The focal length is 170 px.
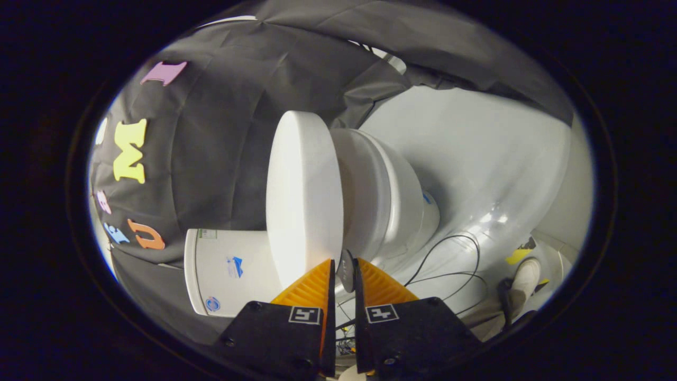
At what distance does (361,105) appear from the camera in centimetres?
85.7

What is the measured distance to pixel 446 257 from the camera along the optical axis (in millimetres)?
421

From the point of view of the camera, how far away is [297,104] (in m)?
0.801

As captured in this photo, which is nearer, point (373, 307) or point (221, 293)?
point (373, 307)

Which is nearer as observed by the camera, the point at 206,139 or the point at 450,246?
the point at 450,246

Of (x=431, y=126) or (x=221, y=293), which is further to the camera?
(x=431, y=126)

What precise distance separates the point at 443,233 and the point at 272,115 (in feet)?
3.315

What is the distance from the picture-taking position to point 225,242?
1.470ft

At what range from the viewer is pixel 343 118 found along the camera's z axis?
0.965m

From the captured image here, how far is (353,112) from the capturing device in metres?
0.910

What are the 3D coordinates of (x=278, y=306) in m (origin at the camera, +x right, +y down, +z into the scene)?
(-0.034, 0.068, 0.065)

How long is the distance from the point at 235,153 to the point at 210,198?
36.7cm

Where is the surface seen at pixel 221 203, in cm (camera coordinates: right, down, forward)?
(-79.7, 8.2, 90.2)

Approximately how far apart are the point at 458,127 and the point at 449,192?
26.8 centimetres

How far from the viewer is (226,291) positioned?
0.301 meters

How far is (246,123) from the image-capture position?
734 mm

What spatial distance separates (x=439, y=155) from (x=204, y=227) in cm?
142.4
